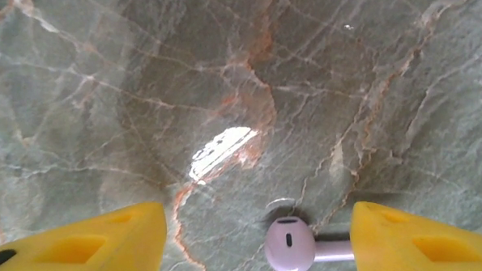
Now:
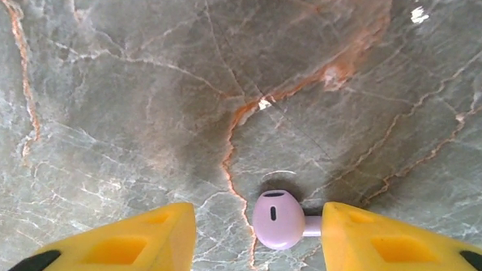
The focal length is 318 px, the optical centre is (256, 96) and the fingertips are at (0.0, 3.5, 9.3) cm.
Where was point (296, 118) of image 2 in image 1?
[226, 193]
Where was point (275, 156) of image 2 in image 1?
[217, 225]
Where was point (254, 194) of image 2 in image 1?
[209, 258]
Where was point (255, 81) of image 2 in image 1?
[185, 170]
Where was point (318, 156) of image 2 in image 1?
[253, 219]
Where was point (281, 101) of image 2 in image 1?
[210, 182]
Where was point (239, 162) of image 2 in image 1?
[189, 234]
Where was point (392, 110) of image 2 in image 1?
[301, 175]
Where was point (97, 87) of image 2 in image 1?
[52, 194]
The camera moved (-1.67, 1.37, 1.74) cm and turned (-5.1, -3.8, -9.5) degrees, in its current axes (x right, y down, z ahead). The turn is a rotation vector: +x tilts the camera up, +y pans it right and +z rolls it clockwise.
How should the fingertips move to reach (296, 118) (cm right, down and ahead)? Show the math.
Match in image 1: (226, 193)
Lens distortion: small
With the camera's turn undone = (226, 193) rotated by (5.1, 3.8, 9.5) degrees = (235, 158)
Disparity in x = 235 − 296 = -61 px
Pixels from centre = 235 − 256 = -21 px
Depth = (focal length × move right − pixels from centre × move ahead) / disparity = (318 × (-1.67) − (-21) × 1.74) / (-61) = (-531.06 − (-36.54)) / (-61) = -494.52 / (-61) = 8.1 cm
Right of the camera = (x − centre x) × depth / focal length = (296 − 256) × 8.1 / 318 = 1.0 cm
Down from the camera = (y − centre y) × depth / focal length = (118 − 96) × 8.1 / 318 = 0.6 cm
From the fingertips = (right, down, depth) − fingertips = (1.0, 0.6, 8.1) − (0.0, 3.5, 9.3) = (1.0, -2.9, -1.2) cm
If I closed now, would that point be between the fingertips? no
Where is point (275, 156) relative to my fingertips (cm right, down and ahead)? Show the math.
Match in image 1: (217, 225)
Lens distortion: small
With the camera's turn undone = (217, 225) rotated by (5.1, 3.8, 9.5) degrees = (221, 186)
Disparity in x = 221 − 275 = -54 px
Pixels from centre = 221 − 256 = -35 px
Depth = (focal length × move right − pixels from centre × move ahead) / disparity = (318 × (-1.67) − (-35) × 1.74) / (-54) = (-531.06 − (-60.9)) / (-54) = -470.16 / (-54) = 8.7 cm
Right of the camera = (x − centre x) × depth / focal length = (275 − 256) × 8.7 / 318 = 0.5 cm
Down from the camera = (y − centre y) × depth / focal length = (156 − 96) × 8.7 / 318 = 1.6 cm
From the fingertips = (right, down, depth) − fingertips = (0.5, 1.6, 8.7) − (0.0, 3.5, 9.3) = (0.5, -1.9, -0.6) cm
If I closed now, would that point be between the fingertips? no
